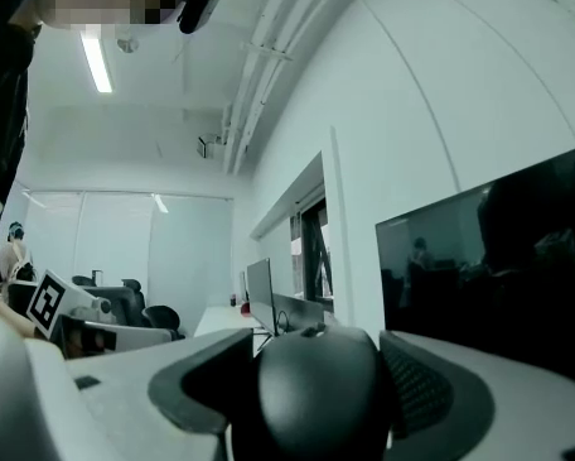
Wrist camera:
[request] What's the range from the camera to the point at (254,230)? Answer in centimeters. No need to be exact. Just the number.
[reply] 259
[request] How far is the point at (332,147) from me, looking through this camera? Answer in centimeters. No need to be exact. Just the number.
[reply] 88
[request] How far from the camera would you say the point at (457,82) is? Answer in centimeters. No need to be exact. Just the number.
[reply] 32
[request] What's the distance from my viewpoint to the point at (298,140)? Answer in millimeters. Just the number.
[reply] 1356
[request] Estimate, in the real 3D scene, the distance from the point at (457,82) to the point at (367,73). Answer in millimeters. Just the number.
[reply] 471
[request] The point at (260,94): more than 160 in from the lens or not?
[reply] No
